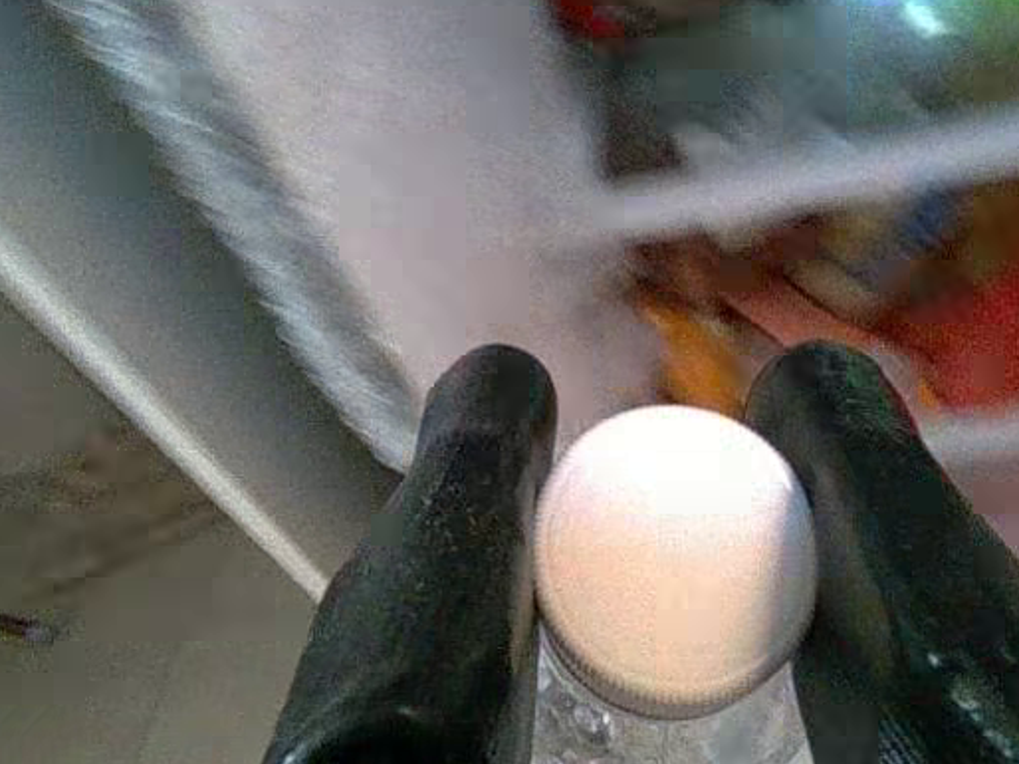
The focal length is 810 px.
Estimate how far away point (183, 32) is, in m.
0.214
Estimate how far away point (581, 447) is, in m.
0.082
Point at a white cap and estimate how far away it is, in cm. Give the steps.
Pixel: (675, 524)
Opposite edges: (676, 407), (676, 717)
Size in pixels = 717 − 407 = 310 px
True size ≈ 2.9 cm
Depth = focal length × true size / size in pixels = 810 × 2.9 / 310 = 7.6 cm
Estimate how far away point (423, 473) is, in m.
0.073
